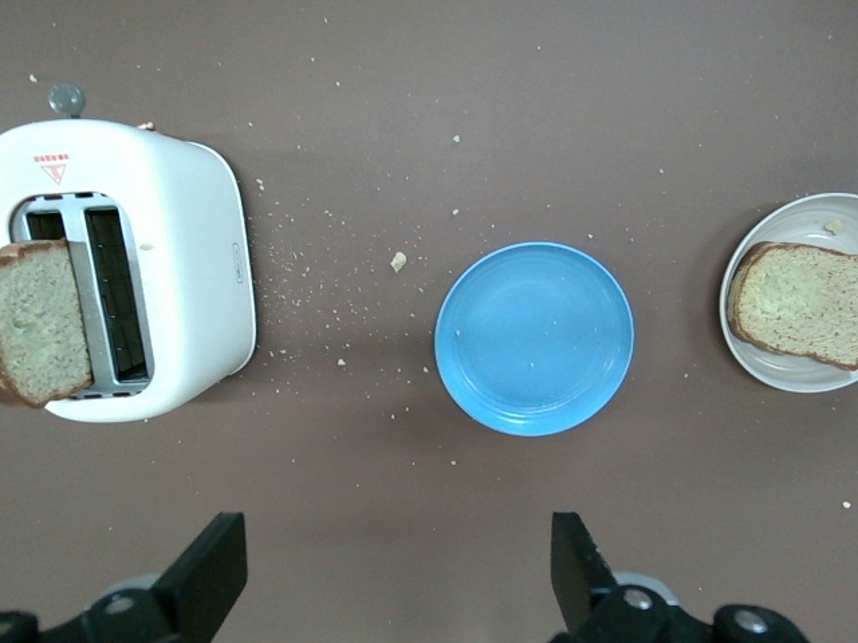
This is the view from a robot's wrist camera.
To lose sight of the toaster at (144, 204) as quickly as possible by panning, which way should the camera go, left or right? -> right
Shifting the gripper to the camera's right: is that moving closer to the toaster at (144, 204)? -> no
